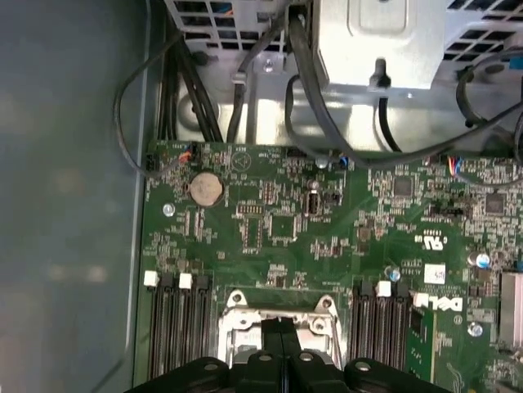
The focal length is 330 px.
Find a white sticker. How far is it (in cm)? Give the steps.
Location: (435, 272)
Endpoints: (424, 274), (444, 274)
Size in pixels = 444 - 424 = 20 px
True size ≈ 1.3 cm
Distance = focal length × true size / size in pixels = 330 × 1.3 / 20 = 21.4 cm
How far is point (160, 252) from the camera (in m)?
0.204
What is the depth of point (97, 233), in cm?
15.7
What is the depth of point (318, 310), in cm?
19.9
